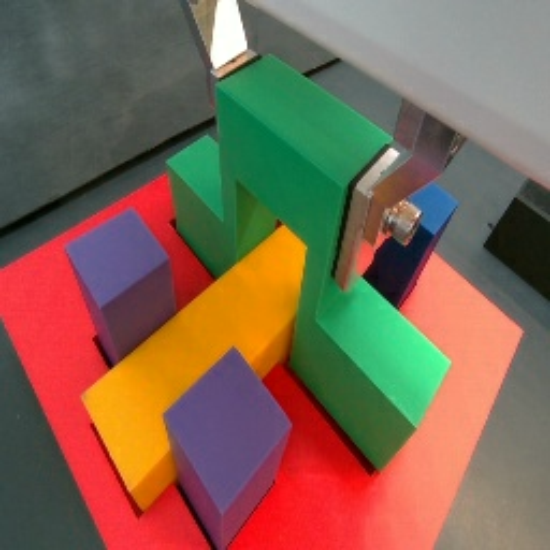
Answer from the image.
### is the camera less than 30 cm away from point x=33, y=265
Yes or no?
yes

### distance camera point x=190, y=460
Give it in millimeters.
around 103 mm

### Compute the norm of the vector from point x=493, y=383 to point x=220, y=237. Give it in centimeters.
around 16.7 cm

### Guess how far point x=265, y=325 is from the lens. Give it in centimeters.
around 16.0 cm

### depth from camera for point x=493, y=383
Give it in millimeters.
around 192 mm

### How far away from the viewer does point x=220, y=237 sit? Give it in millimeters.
around 180 mm

